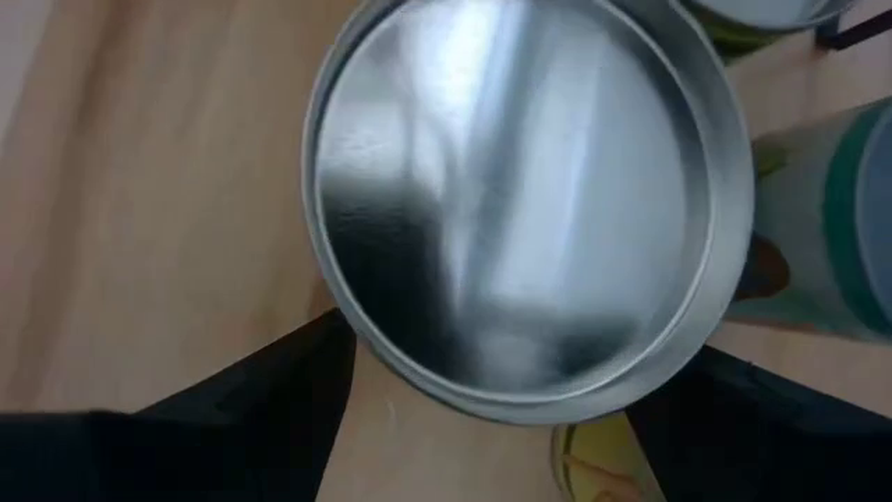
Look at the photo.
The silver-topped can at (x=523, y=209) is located 4.1 centimeters from the end effector's fingertips.
